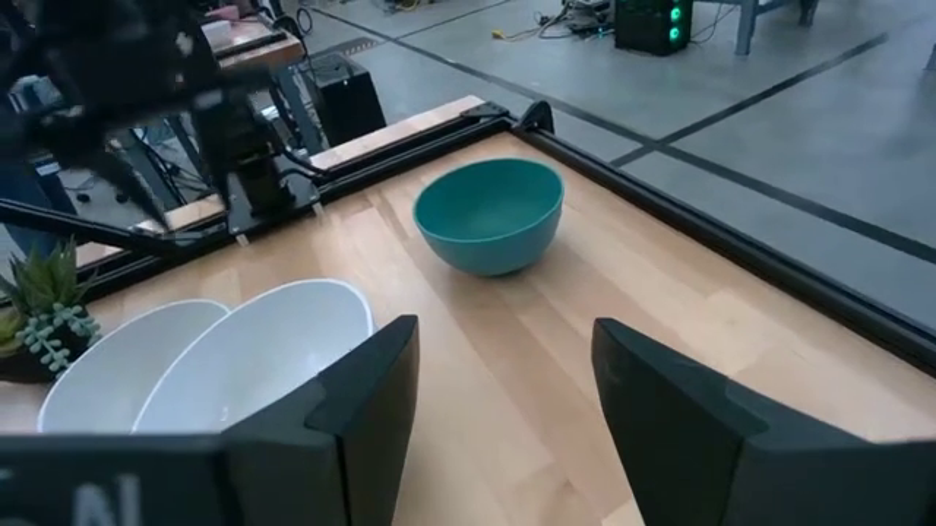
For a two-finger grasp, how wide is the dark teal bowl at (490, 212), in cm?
14cm
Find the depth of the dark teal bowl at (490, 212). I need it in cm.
54cm
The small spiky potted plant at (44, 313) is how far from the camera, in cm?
47cm
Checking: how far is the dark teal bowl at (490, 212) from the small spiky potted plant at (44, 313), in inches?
18in
